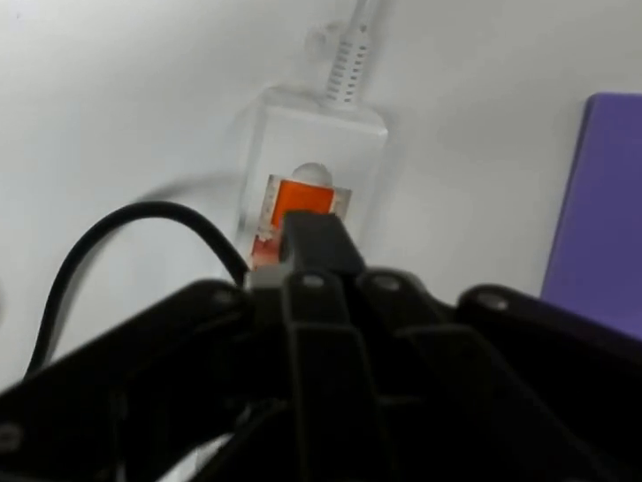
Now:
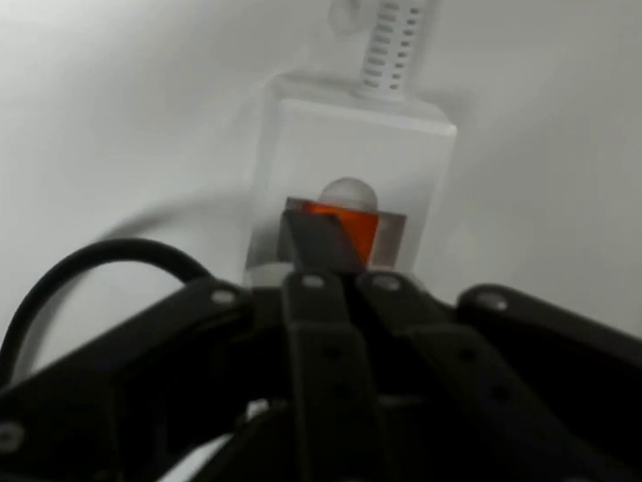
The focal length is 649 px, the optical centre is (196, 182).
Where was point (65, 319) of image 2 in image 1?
[104, 262]
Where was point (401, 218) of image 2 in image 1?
[348, 192]
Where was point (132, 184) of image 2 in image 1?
[155, 164]
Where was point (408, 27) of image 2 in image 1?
[358, 59]
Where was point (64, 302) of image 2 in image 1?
[105, 248]
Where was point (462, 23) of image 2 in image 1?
[399, 55]
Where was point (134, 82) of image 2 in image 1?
[160, 89]
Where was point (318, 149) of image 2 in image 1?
[292, 142]
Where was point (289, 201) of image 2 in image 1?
[271, 178]
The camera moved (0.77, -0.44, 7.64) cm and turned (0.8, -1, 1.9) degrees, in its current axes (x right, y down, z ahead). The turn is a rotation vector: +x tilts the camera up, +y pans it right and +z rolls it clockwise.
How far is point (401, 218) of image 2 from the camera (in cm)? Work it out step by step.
Match in image 1: (348, 192)
Lens distortion: small
With the camera's turn undone = (348, 192) rotated by (-0.8, 1, -1.9) degrees = (360, 196)
Parallax in x = 360 − 401 = -41 px
Pixels from centre = 360 − 196 = 164 px
Depth = (focal length × move right − pixels from centre × move ahead) ÷ parallax = (649 × 0.77 − 164 × 7.64) ÷ (-41) = (499.73 − 1252.96) ÷ (-41) = -753.23 ÷ (-41) = 18.4 cm
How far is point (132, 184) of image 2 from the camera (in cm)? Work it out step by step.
Match in image 1: (155, 164)
Lens distortion: small
With the camera's turn undone = (155, 164) rotated by (-0.8, 1, -1.9) degrees = (166, 174)
Parallax in x = 166 − 132 = 34 px
Pixels from centre = 166 − 196 = -30 px
Depth = (focal length × move right − pixels from centre × move ahead) ÷ parallax = (649 × 0.77 − (-30) × 7.64) ÷ 34 = (499.73 − (-229.2)) ÷ 34 = 728.93 ÷ 34 = 21.4 cm
